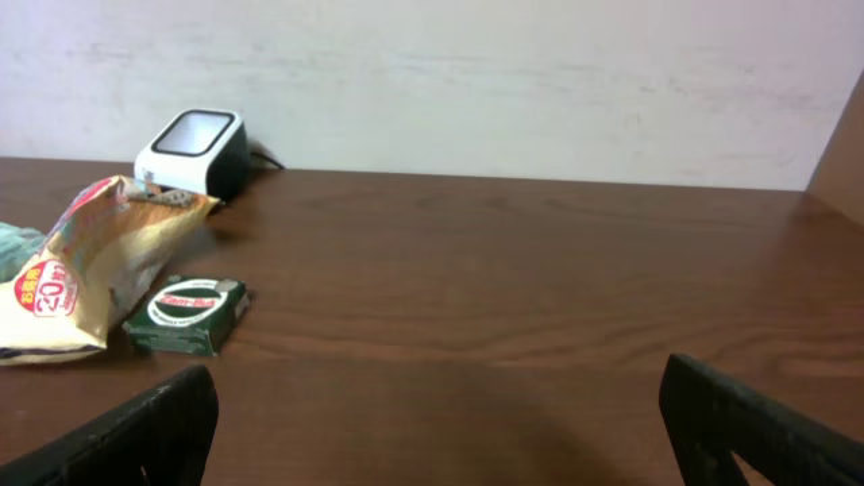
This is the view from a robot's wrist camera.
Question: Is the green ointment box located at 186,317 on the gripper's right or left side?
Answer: left

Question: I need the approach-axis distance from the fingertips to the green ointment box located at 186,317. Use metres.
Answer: 0.191 metres

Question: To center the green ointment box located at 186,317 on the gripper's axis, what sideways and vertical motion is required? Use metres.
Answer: left by 0.176 metres / down by 0.111 metres

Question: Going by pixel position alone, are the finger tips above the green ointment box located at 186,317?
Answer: no

